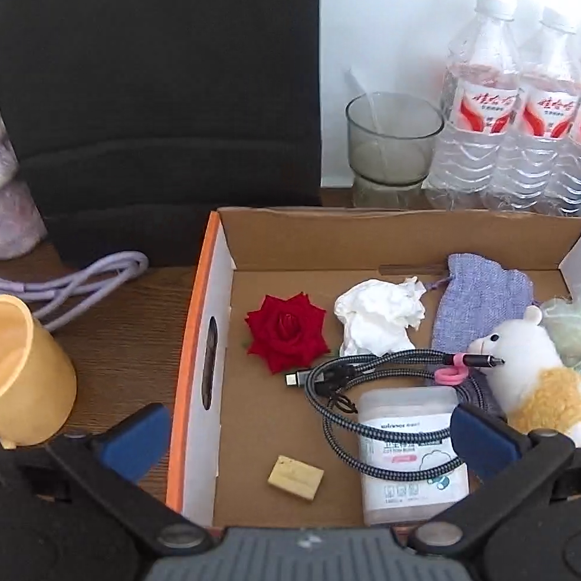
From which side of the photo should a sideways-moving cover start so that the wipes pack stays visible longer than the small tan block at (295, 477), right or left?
Left.
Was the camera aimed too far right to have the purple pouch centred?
No.
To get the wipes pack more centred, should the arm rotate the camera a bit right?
Yes.
